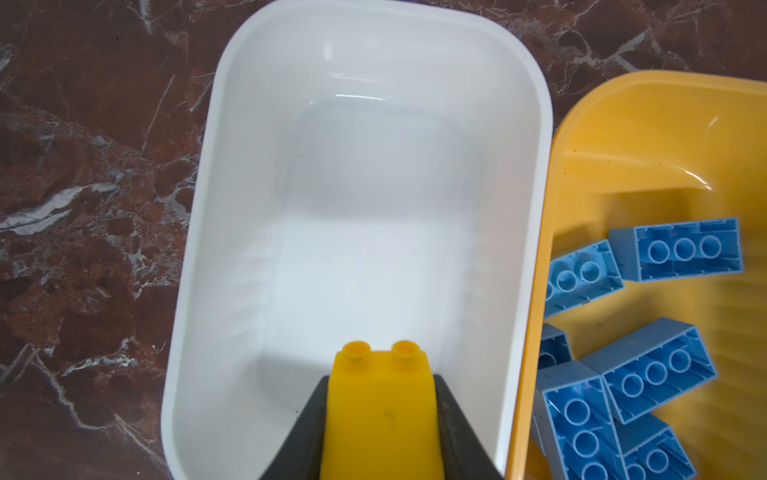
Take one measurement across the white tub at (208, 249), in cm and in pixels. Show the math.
Real span ≈ 16.3 cm
Opposite edges: (189, 227), (531, 274)
Span in the image = sqrt((531 - 189)^2 + (274 - 227)^2) = 345 px
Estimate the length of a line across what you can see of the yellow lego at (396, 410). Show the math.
Real span ≈ 3.1 cm
Opposite edges: (326, 410), (437, 410)
Span in the image = 437 - 326 = 111 px
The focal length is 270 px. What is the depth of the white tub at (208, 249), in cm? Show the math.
Distance = focal length * real span / span in the image = 270 * 16.3 / 345 = 12.8 cm
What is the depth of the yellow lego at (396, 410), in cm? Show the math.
Distance = focal length * real span / span in the image = 270 * 3.1 / 111 = 7.5 cm
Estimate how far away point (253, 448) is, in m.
0.162
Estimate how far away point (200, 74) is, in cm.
19.8
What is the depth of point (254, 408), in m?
0.186
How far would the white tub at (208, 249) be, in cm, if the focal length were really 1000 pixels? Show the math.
Distance = focal length * real span / span in the image = 1000 * 16.3 / 345 = 47.2 cm
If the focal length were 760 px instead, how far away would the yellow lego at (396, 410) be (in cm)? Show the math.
Distance = focal length * real span / span in the image = 760 * 3.1 / 111 = 21.2 cm
